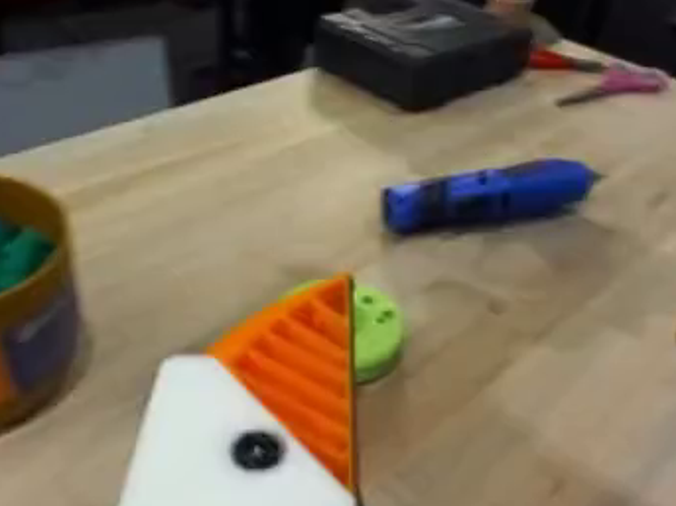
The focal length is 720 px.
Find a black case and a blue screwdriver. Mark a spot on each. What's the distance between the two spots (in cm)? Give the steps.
Black case: pixel (424, 54), depth ~ 78.0 cm
Blue screwdriver: pixel (489, 195), depth ~ 59.8 cm
Offset across the image ~ 17.9 cm
Depth offset = 78.0 - 59.8 = 18.2 cm
Straight-line distance = sqrt(offset across the image**2 + depth offset**2) = sqrt(17.9**2 + 18.2**2) = 25.5 cm
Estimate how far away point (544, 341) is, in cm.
50.8
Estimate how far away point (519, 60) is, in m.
0.897
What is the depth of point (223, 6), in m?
2.685
